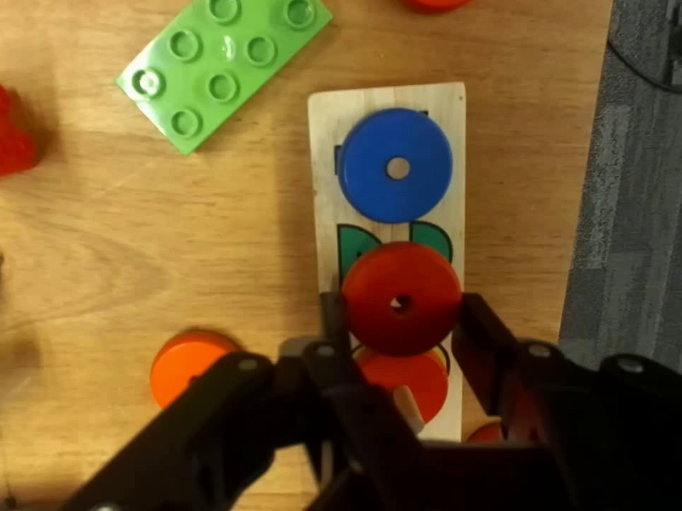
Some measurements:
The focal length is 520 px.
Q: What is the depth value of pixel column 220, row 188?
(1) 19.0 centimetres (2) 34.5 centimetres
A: 1
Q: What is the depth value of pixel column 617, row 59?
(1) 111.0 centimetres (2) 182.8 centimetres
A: 1
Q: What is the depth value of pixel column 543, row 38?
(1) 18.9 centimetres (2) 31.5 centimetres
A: 1
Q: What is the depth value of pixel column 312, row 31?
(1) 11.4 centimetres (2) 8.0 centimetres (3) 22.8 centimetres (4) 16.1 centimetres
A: 4
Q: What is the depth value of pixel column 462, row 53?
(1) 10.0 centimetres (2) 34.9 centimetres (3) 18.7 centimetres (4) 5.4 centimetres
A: 3
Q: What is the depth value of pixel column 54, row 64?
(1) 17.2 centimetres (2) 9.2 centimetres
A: 1
